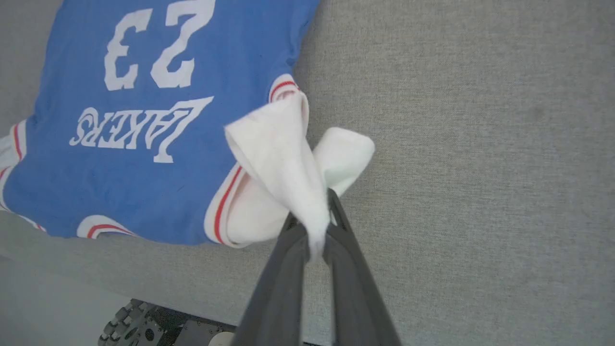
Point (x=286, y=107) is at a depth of 10.4 cm.
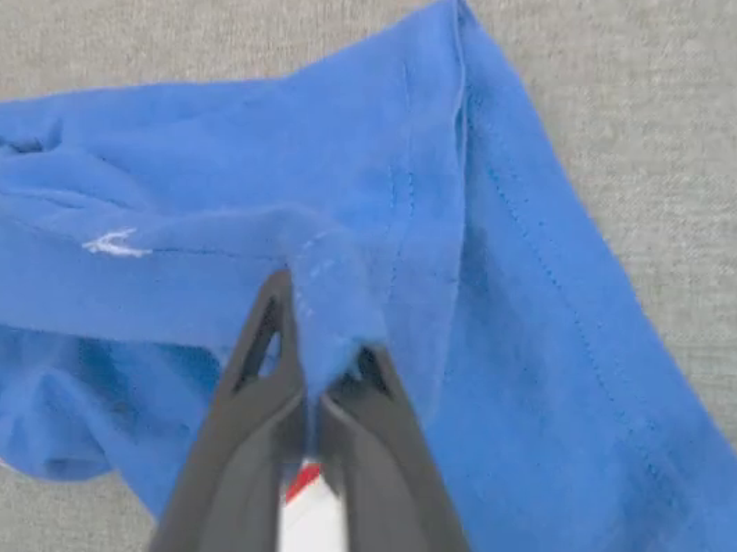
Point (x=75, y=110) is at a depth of 23.9 cm.
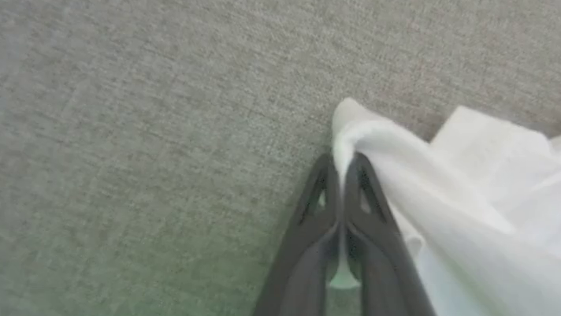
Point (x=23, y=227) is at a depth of 9.3 cm.
